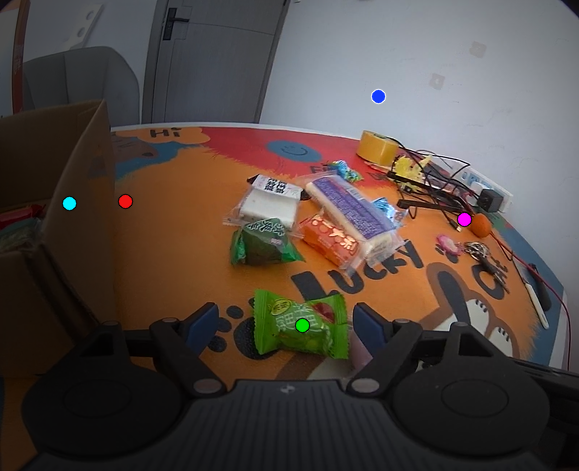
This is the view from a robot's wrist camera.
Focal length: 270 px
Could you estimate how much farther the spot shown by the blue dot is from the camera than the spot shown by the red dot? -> 68.0 cm, approximately.
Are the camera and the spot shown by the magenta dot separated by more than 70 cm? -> No
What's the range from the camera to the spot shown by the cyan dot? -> Approximately 8.5 cm.
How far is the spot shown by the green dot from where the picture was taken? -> Its depth is about 15.0 cm.
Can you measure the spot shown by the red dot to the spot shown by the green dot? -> Approximately 21.1 cm.
